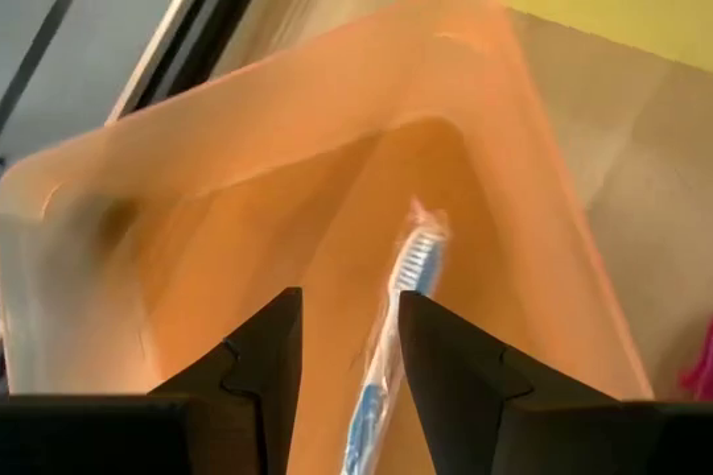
How much does the wrist need to advance for the fingertips to be even with the magenta cloth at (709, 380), in millimetres? Just the number. Answer: 13
In the wrist view, how should the gripper be shifted to sit in line with the magenta cloth, in millimetres? Answer: right by 112, down by 31
